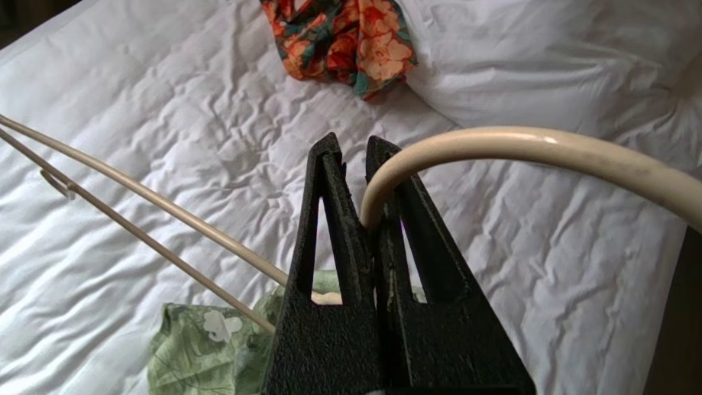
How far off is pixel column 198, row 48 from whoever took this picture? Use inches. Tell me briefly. From the lens, pixel column 198, row 48 is about 34.4 inches away.
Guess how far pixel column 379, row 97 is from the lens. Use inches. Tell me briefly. From where the picture was taken, pixel column 379, row 97 is about 36.8 inches away.
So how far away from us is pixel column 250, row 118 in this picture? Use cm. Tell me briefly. Pixel column 250, row 118 is at a depth of 84.4 centimeters.
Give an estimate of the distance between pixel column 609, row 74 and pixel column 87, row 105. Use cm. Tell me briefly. As the crow flies, pixel column 609, row 74 to pixel column 87, row 105 is 85.4 centimeters.
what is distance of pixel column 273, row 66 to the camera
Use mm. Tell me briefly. Pixel column 273, row 66 sits 907 millimeters from the camera.
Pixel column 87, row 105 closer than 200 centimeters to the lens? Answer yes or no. Yes
